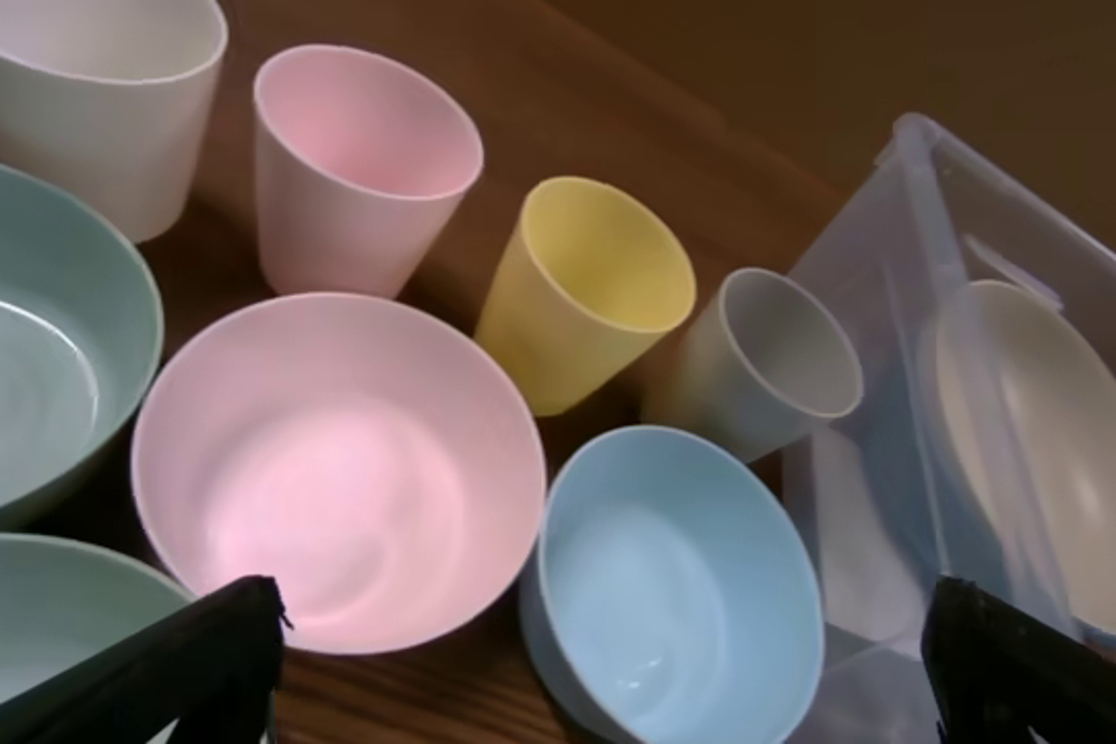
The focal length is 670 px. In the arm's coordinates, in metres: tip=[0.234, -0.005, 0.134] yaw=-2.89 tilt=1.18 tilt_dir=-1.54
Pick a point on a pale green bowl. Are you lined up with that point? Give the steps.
Pale green bowl: pixel (52, 298)
Going straight down, the gripper lands: below the picture
Gap right in the picture ~ -0.133 m
Gap up in the picture ~ 0.124 m
Picture right, in the arm's axes = (cos(yaw), sin(yaw)) = (cos(-2.89), sin(-2.89)) = (-0.969, -0.249)
Picture up, in the arm's axes = (-sin(yaw), cos(yaw)) = (0.249, -0.969)
Move = gap right * picture right + gap up * picture up = -0.133 * (-0.969, -0.249) + 0.124 * (0.249, -0.969) = (0.160, -0.087) m
Target = tip + move = (0.234, -0.005) + (0.160, -0.087) = (0.394, -0.092) m
Distance to move = sqrt(0.160**2 + (-0.087)**2) = 0.182 m
Lined up (within 0.02 m)? 0.182 >= 0.02, so no
